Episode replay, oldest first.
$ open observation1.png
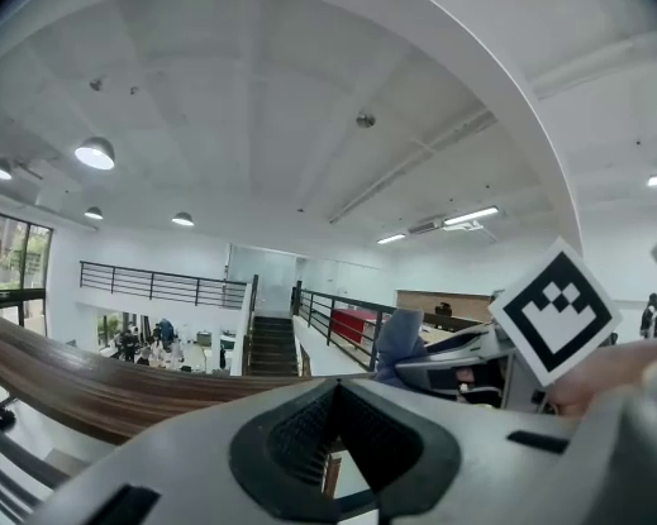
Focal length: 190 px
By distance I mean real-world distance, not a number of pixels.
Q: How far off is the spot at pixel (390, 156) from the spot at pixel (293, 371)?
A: 5.38 metres
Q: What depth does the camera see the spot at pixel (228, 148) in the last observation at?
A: 3.56 metres
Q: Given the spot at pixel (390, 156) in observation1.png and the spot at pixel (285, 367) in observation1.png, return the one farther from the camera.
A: The spot at pixel (285, 367) in observation1.png
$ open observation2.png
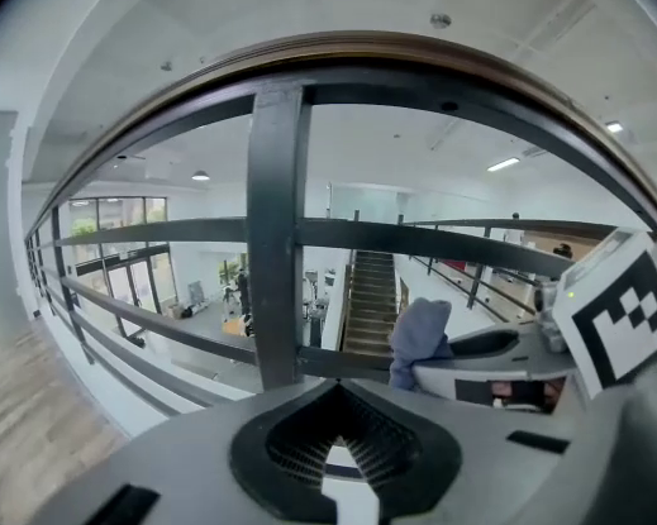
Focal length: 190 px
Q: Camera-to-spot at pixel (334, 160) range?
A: 6.02 metres
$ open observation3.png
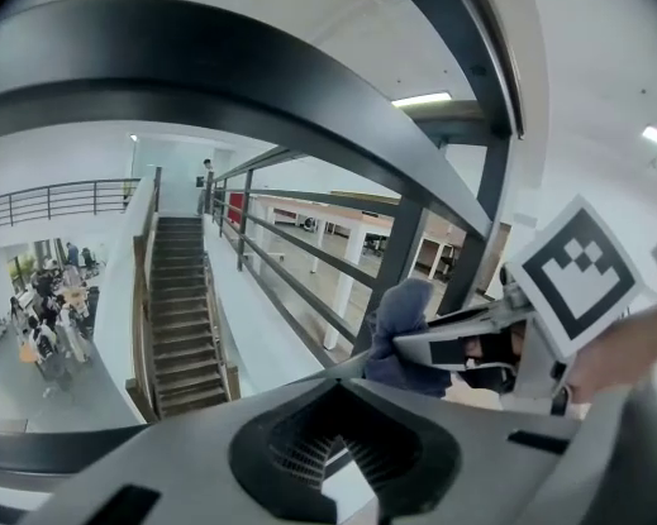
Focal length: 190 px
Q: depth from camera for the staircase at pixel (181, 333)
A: 3.11 metres
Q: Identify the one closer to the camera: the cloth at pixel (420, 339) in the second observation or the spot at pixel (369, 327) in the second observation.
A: The cloth at pixel (420, 339) in the second observation
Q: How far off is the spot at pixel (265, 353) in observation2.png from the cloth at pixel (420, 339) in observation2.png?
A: 0.21 metres
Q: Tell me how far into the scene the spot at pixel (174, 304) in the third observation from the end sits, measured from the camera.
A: 5.10 metres
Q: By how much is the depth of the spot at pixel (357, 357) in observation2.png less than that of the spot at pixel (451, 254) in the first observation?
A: 4.96 metres
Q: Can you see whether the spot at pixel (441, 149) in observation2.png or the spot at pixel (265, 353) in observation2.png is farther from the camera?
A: The spot at pixel (441, 149) in observation2.png
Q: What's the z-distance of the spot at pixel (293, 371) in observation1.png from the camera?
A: 4.45 metres
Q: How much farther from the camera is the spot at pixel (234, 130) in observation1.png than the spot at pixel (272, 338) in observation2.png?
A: 2.83 metres
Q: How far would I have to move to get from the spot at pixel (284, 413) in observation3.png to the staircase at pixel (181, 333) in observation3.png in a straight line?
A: 4.34 metres
